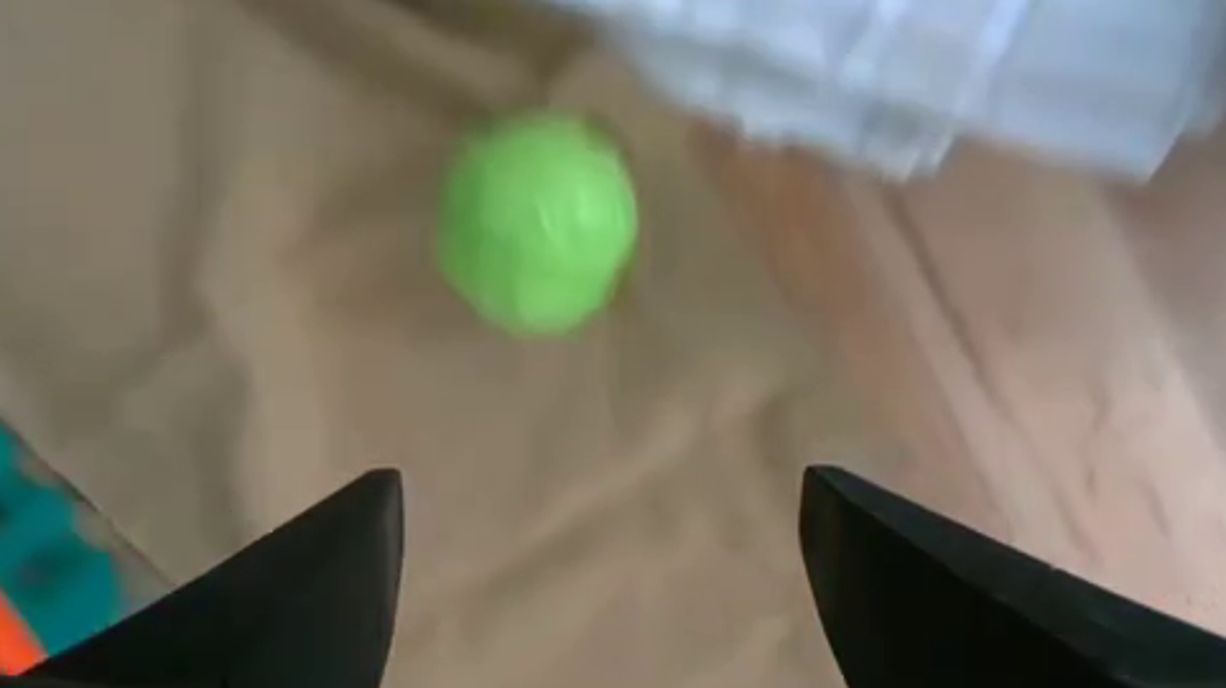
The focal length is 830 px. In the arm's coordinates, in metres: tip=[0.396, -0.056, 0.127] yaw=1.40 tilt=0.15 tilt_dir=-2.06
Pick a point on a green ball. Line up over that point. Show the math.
Green ball: at (536, 217)
Going straight down, the gripper lands at: (636, 285)
Offset right in the picture ≈ -0.022 m
Offset up in the picture ≈ 0.025 m
Picture right, in the arm's axes = (cos(yaw), sin(yaw)) = (cos(1.40), sin(1.40)) = (0.170, 0.985)
Picture up, in the arm's axes = (-sin(yaw), cos(yaw)) = (-0.985, 0.170)
Move = offset right · picture right + offset up · picture up = -0.022 · (0.170, 0.985) + 0.025 · (-0.985, 0.170) = (-0.028, -0.017) m
Target = tip + move = (0.396, -0.056) + (-0.028, -0.017) = (0.368, -0.073) m
Distance to move = √((-0.028)² + (-0.017)²) = 0.033 m
Lined up to begin with (within 0.02 m)? 0.033 ≥ 0.02, so no
